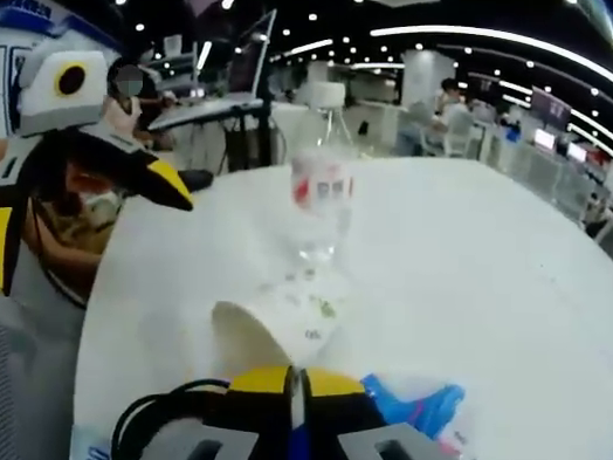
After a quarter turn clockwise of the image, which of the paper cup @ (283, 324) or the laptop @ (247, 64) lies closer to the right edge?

the laptop

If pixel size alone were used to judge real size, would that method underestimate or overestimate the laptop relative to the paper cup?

underestimate

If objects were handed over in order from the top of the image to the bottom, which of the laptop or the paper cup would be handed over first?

the laptop

